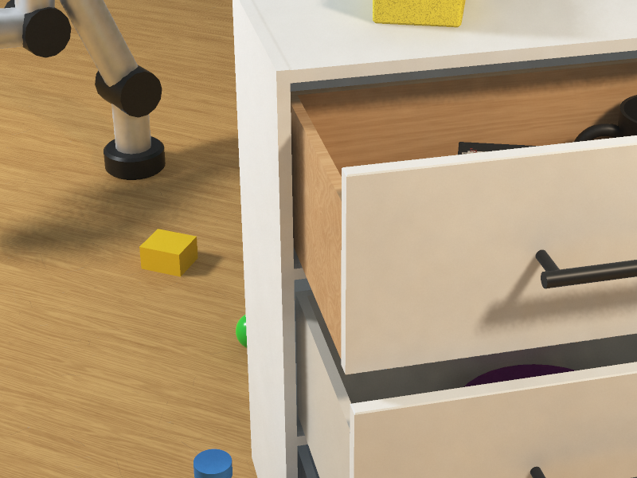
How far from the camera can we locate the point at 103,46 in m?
1.706

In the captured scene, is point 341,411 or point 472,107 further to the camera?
point 472,107

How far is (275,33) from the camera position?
3.062 feet

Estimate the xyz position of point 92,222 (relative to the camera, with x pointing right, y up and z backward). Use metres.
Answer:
(-0.308, 0.022, -1.705)

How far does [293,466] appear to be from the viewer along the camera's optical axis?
3.437 feet

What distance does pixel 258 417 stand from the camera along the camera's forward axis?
1186mm

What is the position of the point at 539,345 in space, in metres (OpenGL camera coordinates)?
(0.152, -0.073, -0.856)

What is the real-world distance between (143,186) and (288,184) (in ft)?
2.990

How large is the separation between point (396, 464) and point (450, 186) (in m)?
0.200

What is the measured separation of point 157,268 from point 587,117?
2.411 feet

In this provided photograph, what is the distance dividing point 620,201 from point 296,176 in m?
0.246

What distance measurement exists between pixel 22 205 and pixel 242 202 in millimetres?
718

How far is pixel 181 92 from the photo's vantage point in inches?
82.43

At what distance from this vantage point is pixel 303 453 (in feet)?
3.533

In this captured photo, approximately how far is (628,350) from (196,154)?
36.90 inches

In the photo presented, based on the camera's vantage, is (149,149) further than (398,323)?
Yes

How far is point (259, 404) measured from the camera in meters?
1.169

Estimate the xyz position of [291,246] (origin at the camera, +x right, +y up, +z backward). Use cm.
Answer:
(-2.1, -0.6, -94.1)

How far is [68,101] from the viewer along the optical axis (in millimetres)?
2062

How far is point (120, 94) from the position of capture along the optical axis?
5.709 ft

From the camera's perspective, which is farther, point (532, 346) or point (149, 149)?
point (149, 149)

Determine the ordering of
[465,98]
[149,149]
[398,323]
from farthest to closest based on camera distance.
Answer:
[149,149] → [465,98] → [398,323]

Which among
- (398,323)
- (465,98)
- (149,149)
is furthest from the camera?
(149,149)
